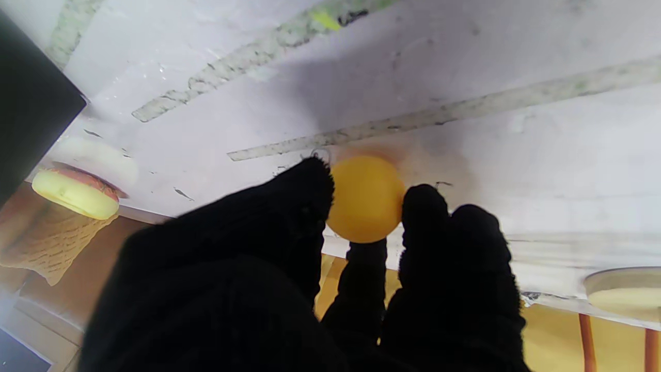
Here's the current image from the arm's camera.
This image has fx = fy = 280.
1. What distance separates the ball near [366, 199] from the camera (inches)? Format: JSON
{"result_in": 4.7}
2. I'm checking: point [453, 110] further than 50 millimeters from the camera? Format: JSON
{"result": true}
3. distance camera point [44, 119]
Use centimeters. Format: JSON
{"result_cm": 13.6}
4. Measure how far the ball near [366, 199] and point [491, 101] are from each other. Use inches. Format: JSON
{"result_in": 2.3}
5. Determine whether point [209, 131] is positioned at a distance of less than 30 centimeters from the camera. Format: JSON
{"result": true}
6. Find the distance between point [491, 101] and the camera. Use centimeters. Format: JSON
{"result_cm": 9.1}
